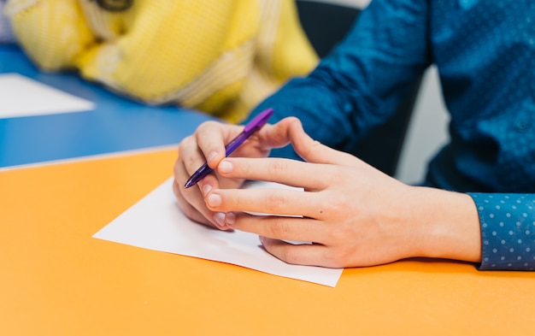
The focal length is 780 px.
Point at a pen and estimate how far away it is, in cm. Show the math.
Location: (232, 144)
Edge pixels: (185, 187), (273, 109)
Span in pixels = √((273 − 185)² + (187 − 109)²) = 118 px
Real span ≈ 9.5 cm
Depth = focal length × real span / span in pixels = 780 × 9.5 / 118 = 62.8 cm
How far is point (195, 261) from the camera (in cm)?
55.5
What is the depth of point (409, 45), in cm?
81.8
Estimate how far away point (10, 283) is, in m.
0.517
